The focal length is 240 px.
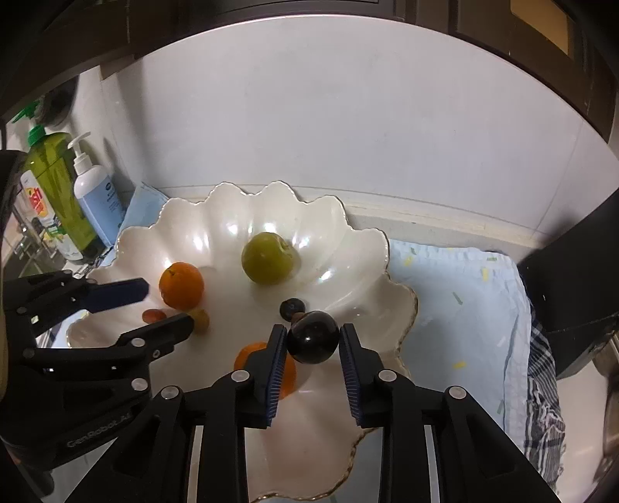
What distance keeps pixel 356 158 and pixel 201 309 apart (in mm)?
212

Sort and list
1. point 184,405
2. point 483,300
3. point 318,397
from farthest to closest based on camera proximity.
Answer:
1. point 483,300
2. point 318,397
3. point 184,405

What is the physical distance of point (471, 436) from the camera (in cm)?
4.7

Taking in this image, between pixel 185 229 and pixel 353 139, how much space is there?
20.2 centimetres

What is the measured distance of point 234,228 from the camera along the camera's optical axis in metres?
0.25

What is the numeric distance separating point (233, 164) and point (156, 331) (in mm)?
201

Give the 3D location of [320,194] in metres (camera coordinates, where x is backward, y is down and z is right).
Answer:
(-0.255, -0.079, 0.008)

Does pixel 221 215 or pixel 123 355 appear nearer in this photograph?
pixel 123 355

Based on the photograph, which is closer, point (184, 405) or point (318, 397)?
point (184, 405)

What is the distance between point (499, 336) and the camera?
0.601ft

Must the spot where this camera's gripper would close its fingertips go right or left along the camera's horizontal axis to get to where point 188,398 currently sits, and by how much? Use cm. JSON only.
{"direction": "left", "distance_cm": 4.5}

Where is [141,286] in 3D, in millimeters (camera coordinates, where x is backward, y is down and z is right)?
(-143, 15, -127)

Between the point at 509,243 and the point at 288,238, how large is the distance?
285mm

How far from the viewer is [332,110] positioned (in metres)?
0.18

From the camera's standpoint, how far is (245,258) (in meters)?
0.21

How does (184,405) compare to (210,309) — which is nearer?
(184,405)

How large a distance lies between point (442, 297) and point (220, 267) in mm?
236

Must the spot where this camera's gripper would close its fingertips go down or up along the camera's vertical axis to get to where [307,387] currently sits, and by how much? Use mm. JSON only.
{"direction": "down", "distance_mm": 54}

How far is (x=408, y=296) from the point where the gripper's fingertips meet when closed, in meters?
0.07

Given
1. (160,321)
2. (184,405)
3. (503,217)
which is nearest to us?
(184,405)

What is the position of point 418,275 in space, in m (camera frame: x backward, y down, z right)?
(-0.238, 0.010, 0.113)

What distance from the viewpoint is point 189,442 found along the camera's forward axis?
0.06 metres

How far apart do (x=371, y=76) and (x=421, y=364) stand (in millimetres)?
253

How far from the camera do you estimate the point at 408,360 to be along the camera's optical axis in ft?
0.60

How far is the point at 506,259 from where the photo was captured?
8.28 inches

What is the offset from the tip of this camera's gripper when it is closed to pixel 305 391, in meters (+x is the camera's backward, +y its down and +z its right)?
(-0.031, 0.057, -0.007)

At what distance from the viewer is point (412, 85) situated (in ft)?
0.49
